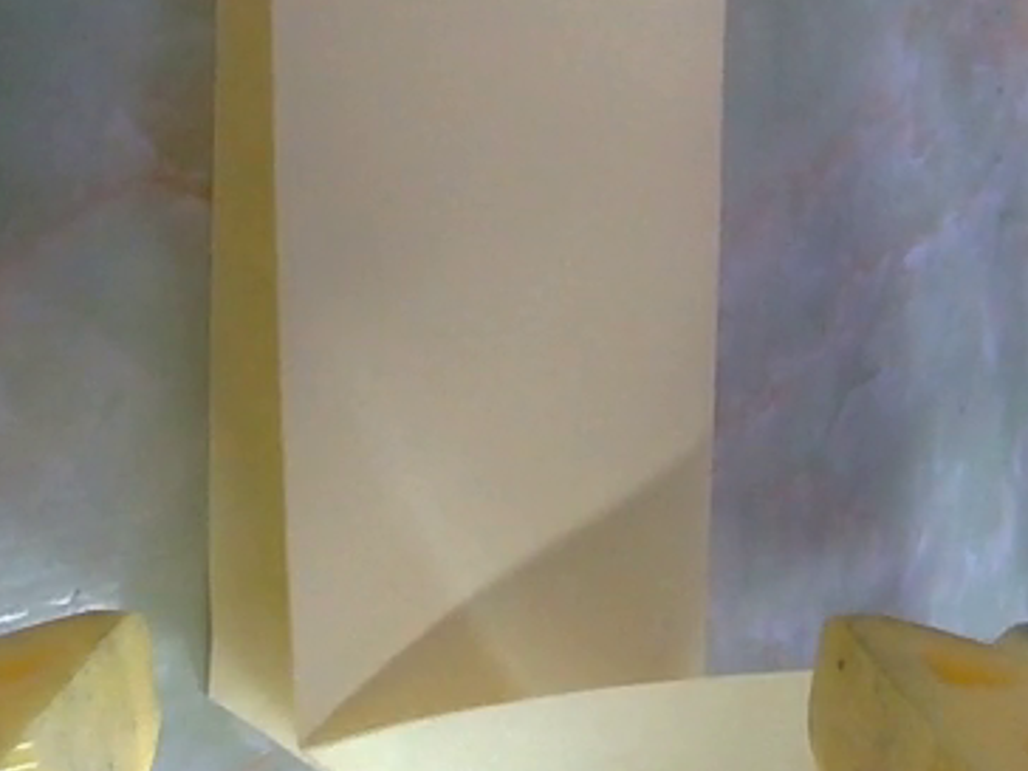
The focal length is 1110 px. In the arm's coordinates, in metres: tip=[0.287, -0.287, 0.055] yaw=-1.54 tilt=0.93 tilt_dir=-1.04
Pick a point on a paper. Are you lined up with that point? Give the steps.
Paper: at (464, 168)
Spot straight below the gripper: (195, 492)
Offset right in the image: about 0.040 m
Offset up in the image: about 0.035 m
Image right, in the arm's axes = (cos(yaw), sin(yaw)) = (cos(-1.54), sin(-1.54)) = (0.031, -1.000)
Image up, in the arm's axes = (-sin(yaw), cos(yaw)) = (1.000, 0.031)
Move = offset right * image right + offset up * image up = 0.040 * (0.031, -1.000) + 0.035 * (1.000, 0.031) = (0.036, -0.039) m
New position = tip + move = (0.287, -0.287) + (0.036, -0.039) = (0.323, -0.326) m
Distance to move = sqrt(0.036^2 + (-0.039)^2) = 0.053 m
Lined up (within 0.02 m)? 0.053 >= 0.02, so no
